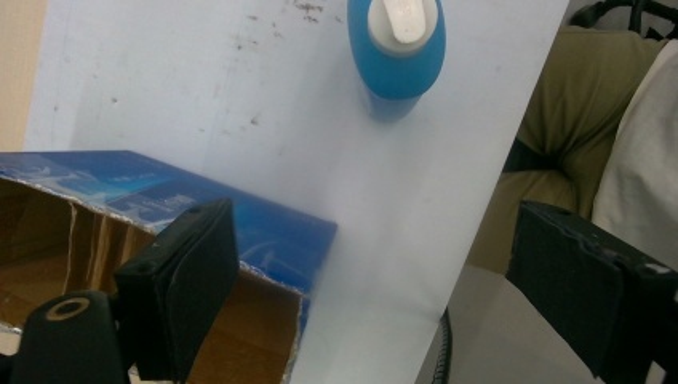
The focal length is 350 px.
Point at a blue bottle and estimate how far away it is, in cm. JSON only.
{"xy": [397, 28], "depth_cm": 15.5}
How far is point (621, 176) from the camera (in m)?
0.418
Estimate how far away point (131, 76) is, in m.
0.368
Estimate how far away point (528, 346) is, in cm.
97.6
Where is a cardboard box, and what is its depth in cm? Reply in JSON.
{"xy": [90, 202], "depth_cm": 21.2}
